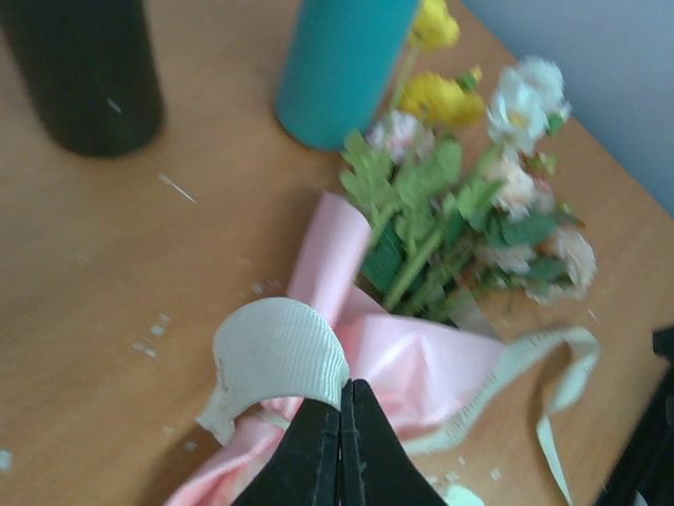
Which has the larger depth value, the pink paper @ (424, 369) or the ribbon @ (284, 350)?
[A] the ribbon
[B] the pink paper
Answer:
[B]
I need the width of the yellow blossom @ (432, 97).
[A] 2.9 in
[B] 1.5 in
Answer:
[B]
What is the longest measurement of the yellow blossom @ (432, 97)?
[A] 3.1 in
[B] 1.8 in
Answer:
[A]
